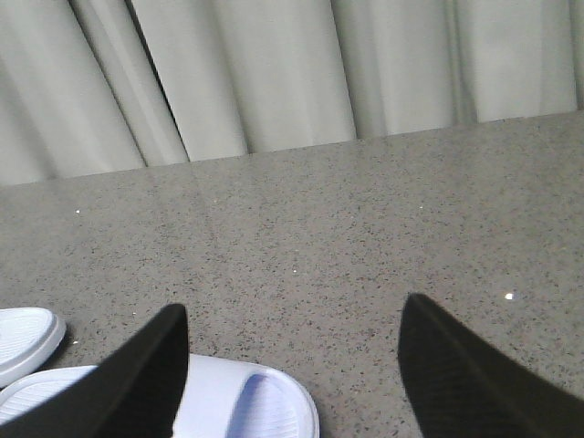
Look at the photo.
left/right distance from the fingertips to the slipper @ (x=31, y=330)
I need it in mm.
223 mm left
From the tips of the fingers, how far forward along the approach axis is the slipper @ (x=31, y=330) (mm)?
Approx. 228 mm
